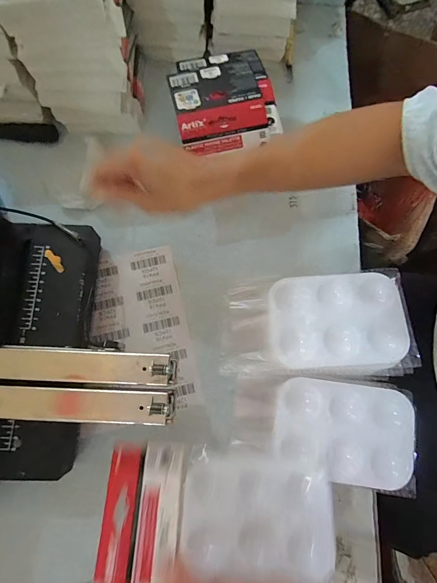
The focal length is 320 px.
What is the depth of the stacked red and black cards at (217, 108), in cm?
38.1
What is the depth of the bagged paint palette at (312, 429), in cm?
29.9
